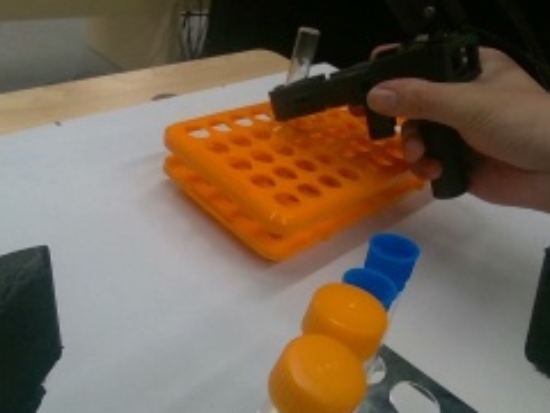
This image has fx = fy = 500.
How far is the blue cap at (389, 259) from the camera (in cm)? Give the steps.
Real size ≈ 1.5 cm
Edge pixels: (369, 249), (412, 270)
Apparent size = √((412 − 369)² + (270 − 249)²) = 48 px
Depth = focal length × real size / apparent size = 500 × 1.5 / 48 = 15.6 cm
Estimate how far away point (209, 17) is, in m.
1.560
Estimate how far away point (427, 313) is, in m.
0.336
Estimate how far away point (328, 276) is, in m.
0.344
